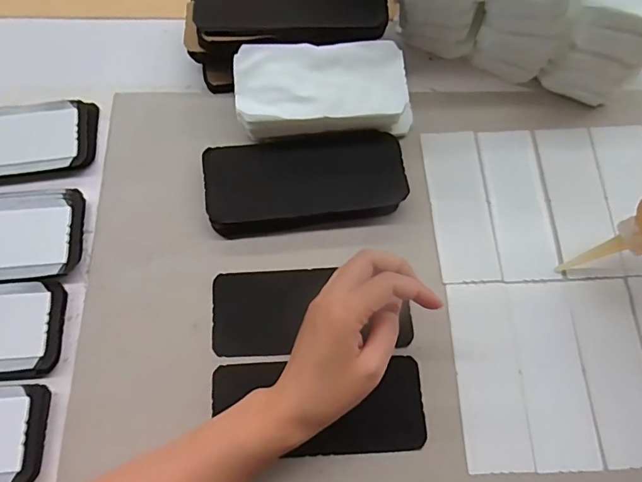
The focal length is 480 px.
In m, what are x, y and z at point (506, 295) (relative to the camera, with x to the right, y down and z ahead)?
(0.158, 0.047, 0.406)

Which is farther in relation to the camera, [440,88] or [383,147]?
[440,88]

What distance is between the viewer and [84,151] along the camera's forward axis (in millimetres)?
436

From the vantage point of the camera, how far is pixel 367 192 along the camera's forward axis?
0.418m

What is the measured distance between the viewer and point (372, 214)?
0.433 m

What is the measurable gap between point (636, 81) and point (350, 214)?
12.62 inches

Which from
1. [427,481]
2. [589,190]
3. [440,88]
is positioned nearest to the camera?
[427,481]

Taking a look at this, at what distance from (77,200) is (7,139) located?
0.299 feet

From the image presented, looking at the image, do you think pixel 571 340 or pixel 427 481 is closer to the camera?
pixel 427 481

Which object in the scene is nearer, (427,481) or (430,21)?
(427,481)

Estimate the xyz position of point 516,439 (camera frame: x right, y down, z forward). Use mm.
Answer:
(153, 155, 373)

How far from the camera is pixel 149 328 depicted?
394 mm

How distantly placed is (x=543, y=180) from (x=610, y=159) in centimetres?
6.7

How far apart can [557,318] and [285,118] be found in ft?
0.938

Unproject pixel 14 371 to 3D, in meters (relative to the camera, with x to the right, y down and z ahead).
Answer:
(-0.241, 0.103, 0.374)

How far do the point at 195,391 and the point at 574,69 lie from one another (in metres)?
0.436

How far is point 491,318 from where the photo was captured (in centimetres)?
40.1

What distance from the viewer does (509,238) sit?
16.74 inches

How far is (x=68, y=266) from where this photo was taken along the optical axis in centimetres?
40.3

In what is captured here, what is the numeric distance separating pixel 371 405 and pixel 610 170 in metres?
0.309

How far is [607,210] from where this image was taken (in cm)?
42.9

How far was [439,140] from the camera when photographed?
454mm

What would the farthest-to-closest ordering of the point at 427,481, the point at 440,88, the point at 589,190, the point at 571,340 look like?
the point at 440,88, the point at 589,190, the point at 571,340, the point at 427,481
